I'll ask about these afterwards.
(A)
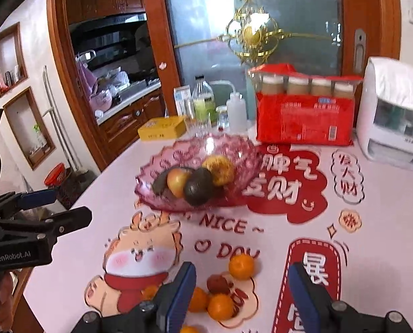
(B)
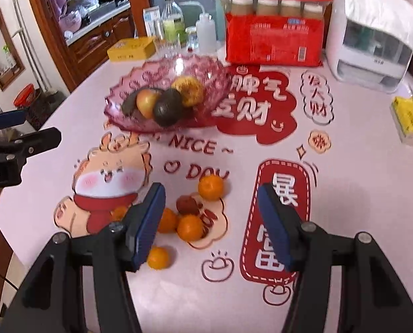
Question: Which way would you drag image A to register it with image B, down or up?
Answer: up

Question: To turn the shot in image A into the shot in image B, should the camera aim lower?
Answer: yes

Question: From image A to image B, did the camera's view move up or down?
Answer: down

